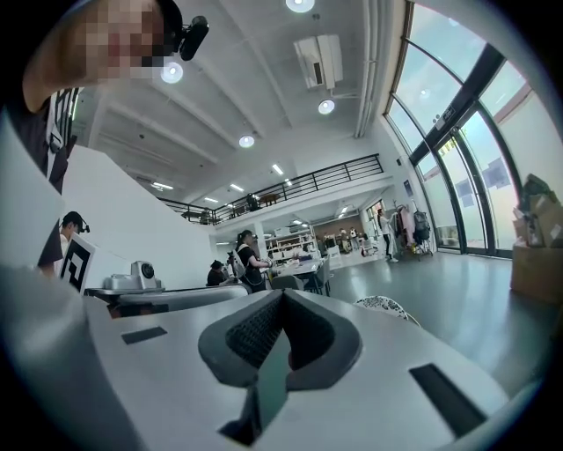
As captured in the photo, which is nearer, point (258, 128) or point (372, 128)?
point (372, 128)

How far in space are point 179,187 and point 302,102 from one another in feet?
25.365

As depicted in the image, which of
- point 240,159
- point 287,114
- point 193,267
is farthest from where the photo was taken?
point 240,159

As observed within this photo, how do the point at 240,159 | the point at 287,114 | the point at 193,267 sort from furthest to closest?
the point at 240,159
the point at 287,114
the point at 193,267

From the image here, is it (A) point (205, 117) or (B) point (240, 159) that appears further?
(B) point (240, 159)

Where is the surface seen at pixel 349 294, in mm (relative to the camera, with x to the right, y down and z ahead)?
(1328, 1397, 2283)

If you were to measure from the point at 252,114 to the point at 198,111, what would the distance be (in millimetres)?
2020

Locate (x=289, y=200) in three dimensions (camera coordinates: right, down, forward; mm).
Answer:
(273, -868, 4829)

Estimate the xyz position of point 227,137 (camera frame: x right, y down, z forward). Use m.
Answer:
(-2.342, -3.665, 4.841)

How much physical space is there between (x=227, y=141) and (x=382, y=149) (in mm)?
6124

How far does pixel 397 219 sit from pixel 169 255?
19.717 ft

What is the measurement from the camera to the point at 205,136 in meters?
4.602

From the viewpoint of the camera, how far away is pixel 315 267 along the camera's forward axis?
2.126 metres

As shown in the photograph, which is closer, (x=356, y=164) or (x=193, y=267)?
(x=193, y=267)

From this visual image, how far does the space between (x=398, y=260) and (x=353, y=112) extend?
18.873 ft

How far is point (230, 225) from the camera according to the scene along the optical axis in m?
5.725

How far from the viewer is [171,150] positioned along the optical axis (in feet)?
14.497

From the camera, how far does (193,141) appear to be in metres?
4.572

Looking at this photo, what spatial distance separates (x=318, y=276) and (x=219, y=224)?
5391mm

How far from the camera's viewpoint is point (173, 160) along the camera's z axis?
197.73 inches

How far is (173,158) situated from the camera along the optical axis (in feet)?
16.154

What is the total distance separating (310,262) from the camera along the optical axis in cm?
262.5

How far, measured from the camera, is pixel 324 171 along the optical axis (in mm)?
4743
